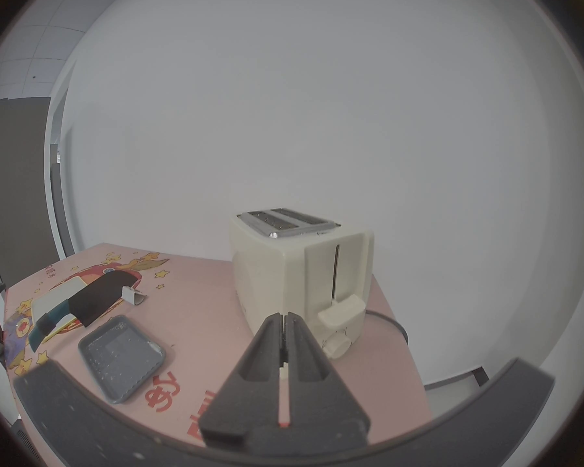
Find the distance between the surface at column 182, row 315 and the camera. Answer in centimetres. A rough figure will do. 25 centimetres
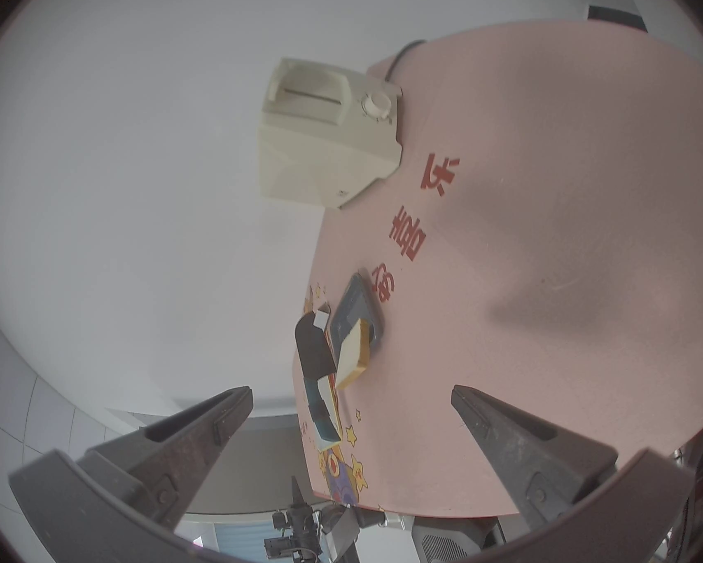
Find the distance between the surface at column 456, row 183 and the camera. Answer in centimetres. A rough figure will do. 15 centimetres
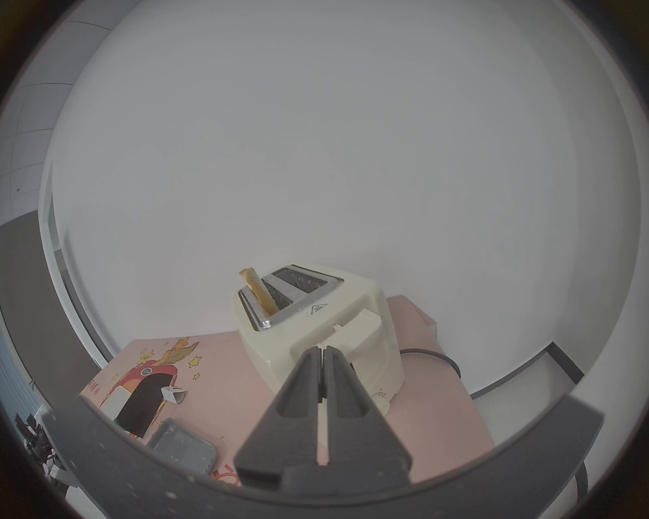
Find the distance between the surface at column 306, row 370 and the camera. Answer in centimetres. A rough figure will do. 7 centimetres
